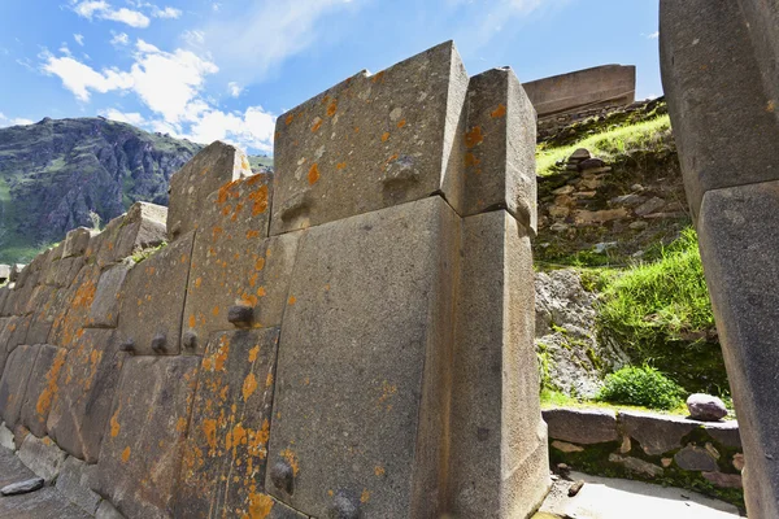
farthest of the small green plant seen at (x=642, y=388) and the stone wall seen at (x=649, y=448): small green plant
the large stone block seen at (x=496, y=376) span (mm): 1308
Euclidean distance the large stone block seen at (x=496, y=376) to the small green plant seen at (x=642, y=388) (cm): 267.4
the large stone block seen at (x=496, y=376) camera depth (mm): 2034
